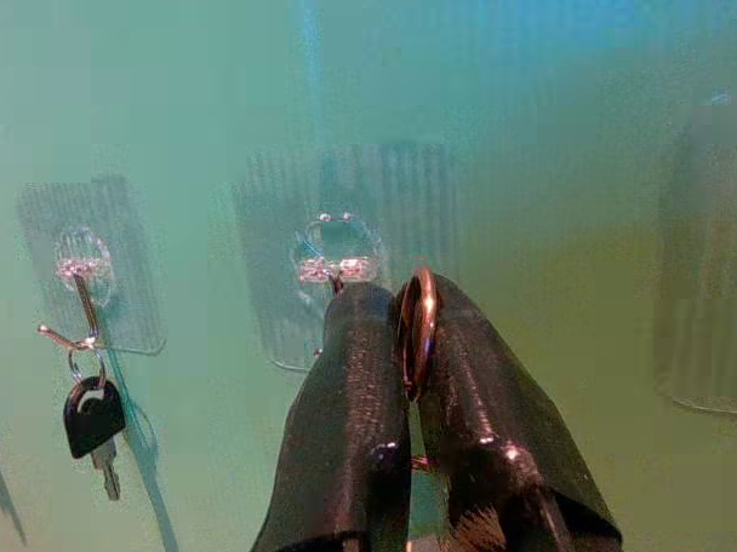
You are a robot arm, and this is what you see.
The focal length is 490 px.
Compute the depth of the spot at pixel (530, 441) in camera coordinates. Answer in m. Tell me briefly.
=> Looking through the camera, the spot at pixel (530, 441) is about 0.062 m away.
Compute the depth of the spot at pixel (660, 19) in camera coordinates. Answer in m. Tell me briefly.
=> Looking through the camera, the spot at pixel (660, 19) is about 0.087 m away.
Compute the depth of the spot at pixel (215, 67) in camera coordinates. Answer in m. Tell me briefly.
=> Looking through the camera, the spot at pixel (215, 67) is about 0.121 m away.
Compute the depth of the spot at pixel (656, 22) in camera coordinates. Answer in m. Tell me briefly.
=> Looking through the camera, the spot at pixel (656, 22) is about 0.088 m away.
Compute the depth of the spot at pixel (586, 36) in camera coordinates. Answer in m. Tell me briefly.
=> Looking through the camera, the spot at pixel (586, 36) is about 0.092 m away.
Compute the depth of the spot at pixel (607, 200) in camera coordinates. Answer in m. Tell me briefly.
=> Looking through the camera, the spot at pixel (607, 200) is about 0.099 m away.
